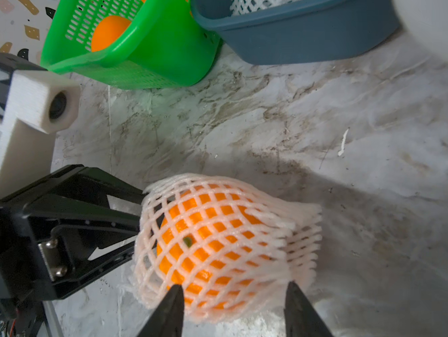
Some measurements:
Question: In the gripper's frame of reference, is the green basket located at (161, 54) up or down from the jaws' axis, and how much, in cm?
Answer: Move the gripper 8.2cm up.

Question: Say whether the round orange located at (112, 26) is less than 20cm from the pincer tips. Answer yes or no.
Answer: no

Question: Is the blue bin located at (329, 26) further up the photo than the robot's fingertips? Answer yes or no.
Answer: Yes.

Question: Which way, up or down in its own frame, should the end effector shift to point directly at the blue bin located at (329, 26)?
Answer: The gripper should go up.

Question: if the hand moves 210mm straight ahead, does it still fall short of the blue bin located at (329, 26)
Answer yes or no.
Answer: no

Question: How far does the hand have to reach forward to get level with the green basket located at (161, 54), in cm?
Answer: 16.0cm forward.

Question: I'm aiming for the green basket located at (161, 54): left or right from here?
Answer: My answer: left.

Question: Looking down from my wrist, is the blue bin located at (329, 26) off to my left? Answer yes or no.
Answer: no

